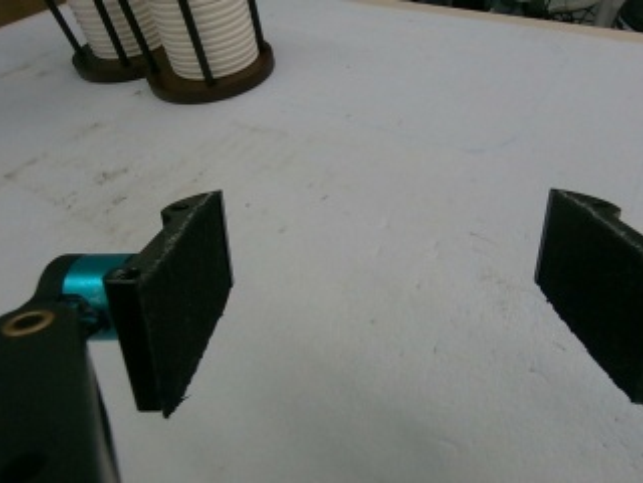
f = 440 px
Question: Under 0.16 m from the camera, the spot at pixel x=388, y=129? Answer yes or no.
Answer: no

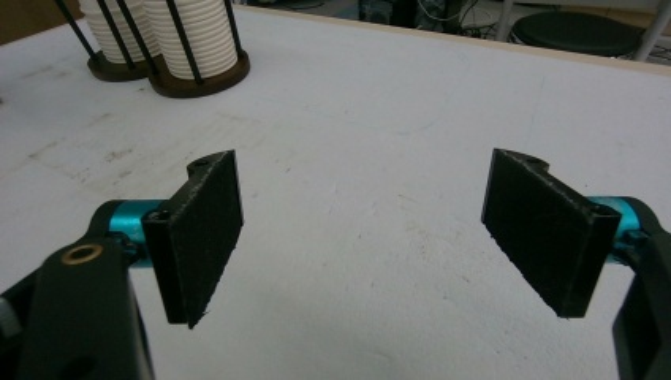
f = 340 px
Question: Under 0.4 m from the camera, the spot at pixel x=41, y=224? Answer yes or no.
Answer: yes

